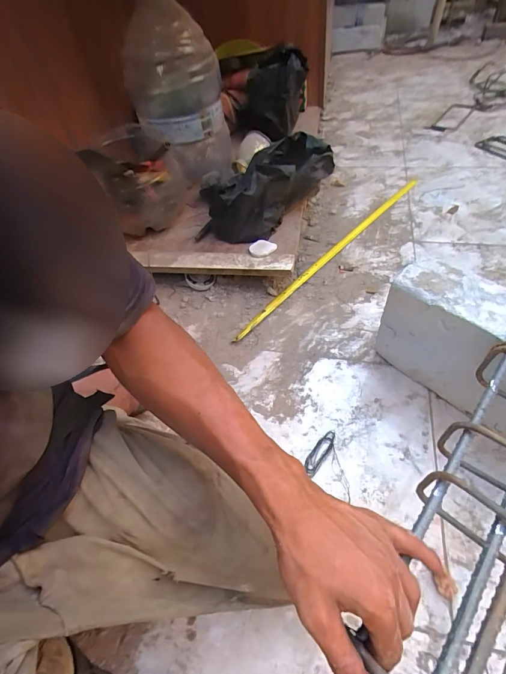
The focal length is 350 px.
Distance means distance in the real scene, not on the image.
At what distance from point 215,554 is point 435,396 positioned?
1.550 feet

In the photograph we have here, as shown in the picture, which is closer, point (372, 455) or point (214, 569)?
point (214, 569)

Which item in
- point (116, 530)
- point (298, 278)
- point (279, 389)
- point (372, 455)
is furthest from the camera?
point (298, 278)

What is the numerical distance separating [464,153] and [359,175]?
41.2 centimetres

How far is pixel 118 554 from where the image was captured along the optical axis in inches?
13.50

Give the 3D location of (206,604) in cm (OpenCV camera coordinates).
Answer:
(-4.8, 27.4, 35.5)

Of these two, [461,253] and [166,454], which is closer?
[166,454]

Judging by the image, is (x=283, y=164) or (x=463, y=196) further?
(x=463, y=196)

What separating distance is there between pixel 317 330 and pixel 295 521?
50.9cm

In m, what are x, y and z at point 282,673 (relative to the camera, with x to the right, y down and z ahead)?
(0.036, 0.408, 0.420)

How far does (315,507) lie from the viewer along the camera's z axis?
0.28m

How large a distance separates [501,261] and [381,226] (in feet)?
0.97

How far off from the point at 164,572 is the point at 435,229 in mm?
967

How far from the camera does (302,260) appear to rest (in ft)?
2.85

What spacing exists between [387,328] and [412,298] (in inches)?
4.03

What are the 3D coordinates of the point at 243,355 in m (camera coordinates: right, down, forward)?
(-0.019, 0.038, 0.719)

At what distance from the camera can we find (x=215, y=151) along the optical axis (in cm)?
91.8

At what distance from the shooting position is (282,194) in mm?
755

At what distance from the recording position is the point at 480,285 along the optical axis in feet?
1.66

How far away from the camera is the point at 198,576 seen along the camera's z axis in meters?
0.36

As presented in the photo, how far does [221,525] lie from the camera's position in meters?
0.36

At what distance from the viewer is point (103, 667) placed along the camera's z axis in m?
0.44

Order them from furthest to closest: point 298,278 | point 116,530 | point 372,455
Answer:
point 298,278 → point 372,455 → point 116,530
